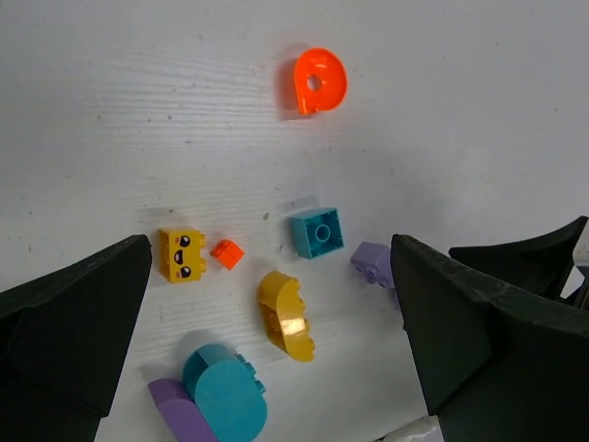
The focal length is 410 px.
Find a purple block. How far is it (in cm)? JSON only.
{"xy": [182, 416], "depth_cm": 24.6}
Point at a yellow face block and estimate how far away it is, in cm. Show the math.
Location: (182, 265)
Endpoints: (182, 228), (184, 281)
Apparent size = sqrt((184 - 182)^2 + (281 - 228)^2) = 53 px
Real size: about 3.3 cm
Distance = focal length * real size / apparent size = 410 * 3.3 / 53 = 25.5 cm
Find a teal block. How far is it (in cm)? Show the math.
Location: (316, 227)
Endpoints: (293, 237), (339, 228)
Apparent size = sqrt((339 - 293)^2 + (237 - 228)^2) = 47 px
Real size: about 3.6 cm
Distance = focal length * real size / apparent size = 410 * 3.6 / 47 = 31.4 cm
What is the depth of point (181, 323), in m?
0.277
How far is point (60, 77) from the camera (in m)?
0.241
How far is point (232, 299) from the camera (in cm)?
29.4
